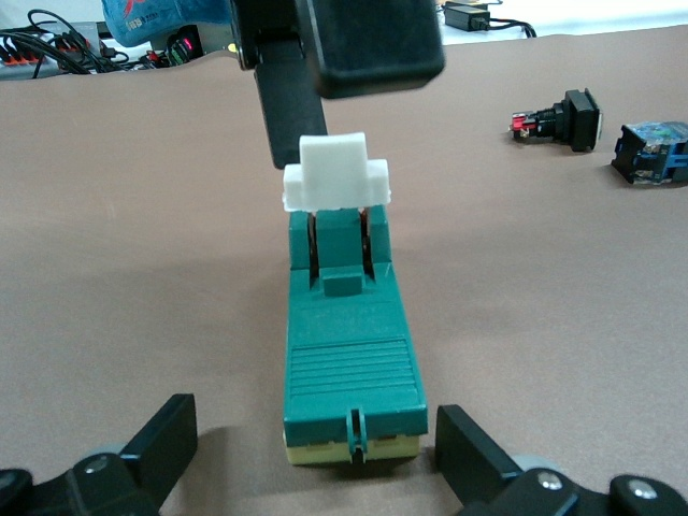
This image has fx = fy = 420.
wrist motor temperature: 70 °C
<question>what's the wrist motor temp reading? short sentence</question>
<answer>The wrist motor temperature reads 70 °C.</answer>
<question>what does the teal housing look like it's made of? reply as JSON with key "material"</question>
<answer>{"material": "plastic"}</answer>
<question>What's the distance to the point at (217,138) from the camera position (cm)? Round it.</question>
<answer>Around 38 cm.</answer>
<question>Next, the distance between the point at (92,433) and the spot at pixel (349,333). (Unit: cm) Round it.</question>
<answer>Roughly 10 cm in a straight line.</answer>
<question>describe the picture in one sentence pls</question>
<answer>A teal device with a white piece at its far end lies on a brownish-grey surface between black gripper parts, with two small components off to the right and cables in the back left.</answer>
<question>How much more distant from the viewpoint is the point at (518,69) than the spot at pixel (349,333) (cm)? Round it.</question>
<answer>The point at (518,69) is farther by 37 cm.</answer>
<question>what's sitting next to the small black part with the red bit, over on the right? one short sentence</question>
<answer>A small blue and black boxy part is sitting next to it.</answer>
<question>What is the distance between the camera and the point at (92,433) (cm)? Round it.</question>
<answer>It's 15 cm away.</answer>
